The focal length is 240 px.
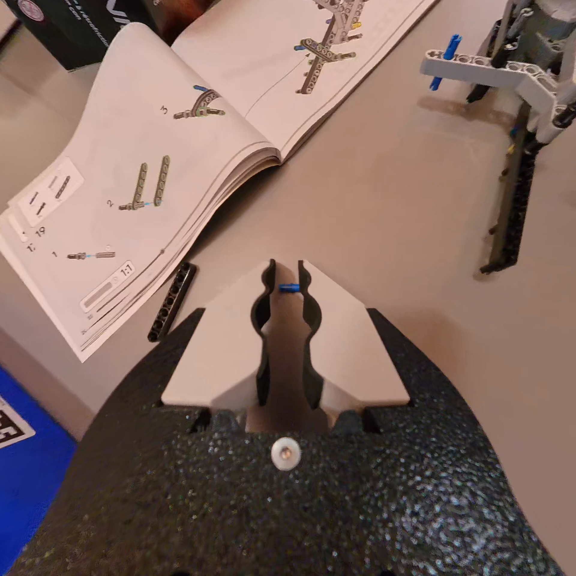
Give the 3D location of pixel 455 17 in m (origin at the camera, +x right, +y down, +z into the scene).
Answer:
(0.113, -0.182, 0.163)

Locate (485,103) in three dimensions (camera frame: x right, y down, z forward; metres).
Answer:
(0.125, -0.117, 0.153)

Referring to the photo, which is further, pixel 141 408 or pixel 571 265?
pixel 571 265

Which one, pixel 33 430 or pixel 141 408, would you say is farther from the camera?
pixel 33 430

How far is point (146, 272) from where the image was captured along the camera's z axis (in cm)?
16.3

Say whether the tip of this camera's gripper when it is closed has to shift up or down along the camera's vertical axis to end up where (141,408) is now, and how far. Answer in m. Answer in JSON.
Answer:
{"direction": "down", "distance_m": 0.045}

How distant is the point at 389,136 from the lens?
158mm

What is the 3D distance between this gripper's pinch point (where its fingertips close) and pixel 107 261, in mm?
127

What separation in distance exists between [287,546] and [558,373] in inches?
6.75

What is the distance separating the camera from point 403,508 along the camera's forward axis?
0.043 metres

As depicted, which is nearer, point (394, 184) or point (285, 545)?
point (285, 545)

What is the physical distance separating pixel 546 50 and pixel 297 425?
0.796ft

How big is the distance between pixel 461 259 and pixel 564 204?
0.065 meters

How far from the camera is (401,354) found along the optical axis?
77 millimetres

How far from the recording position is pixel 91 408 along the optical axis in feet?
0.516

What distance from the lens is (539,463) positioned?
125 mm

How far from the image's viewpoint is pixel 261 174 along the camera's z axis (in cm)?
16.6

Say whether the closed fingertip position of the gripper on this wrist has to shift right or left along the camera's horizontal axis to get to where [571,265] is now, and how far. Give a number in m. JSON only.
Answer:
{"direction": "right", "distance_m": 0.159}

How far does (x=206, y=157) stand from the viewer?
14.2 centimetres

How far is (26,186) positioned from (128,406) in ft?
0.753

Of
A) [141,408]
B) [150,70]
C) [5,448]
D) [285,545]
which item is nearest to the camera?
[285,545]

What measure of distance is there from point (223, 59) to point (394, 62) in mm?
121

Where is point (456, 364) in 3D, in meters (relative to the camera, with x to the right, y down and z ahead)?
(0.095, 0.043, 0.136)

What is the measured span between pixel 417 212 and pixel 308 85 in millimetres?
115

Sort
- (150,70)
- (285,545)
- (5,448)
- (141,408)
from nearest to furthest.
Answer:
(285,545), (141,408), (5,448), (150,70)

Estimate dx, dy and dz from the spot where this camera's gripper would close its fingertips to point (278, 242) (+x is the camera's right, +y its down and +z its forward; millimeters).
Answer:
(-6, -15, 5)

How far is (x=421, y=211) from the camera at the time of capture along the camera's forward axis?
15.0 centimetres
